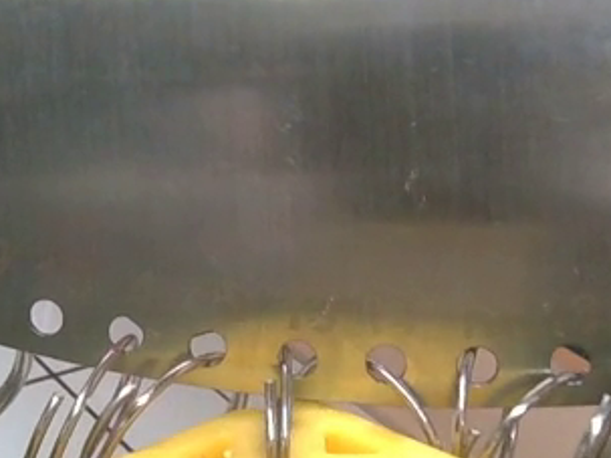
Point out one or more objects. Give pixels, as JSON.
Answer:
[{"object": "keyring", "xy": [279, 452]}]

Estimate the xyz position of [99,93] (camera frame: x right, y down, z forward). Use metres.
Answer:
(-0.023, -0.015, 0.087)

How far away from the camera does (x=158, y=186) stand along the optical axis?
0.298ft

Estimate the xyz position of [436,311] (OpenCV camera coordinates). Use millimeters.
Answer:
(15, 9, 93)

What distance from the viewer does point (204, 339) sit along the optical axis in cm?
9.7

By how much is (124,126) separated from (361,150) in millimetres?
27

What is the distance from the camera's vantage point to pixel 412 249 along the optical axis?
91mm

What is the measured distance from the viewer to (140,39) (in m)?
0.085

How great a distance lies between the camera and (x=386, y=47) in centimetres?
8.3

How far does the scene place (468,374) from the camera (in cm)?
9.5

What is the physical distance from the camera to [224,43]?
0.085 m

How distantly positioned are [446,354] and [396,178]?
0.073 feet

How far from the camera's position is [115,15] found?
85mm
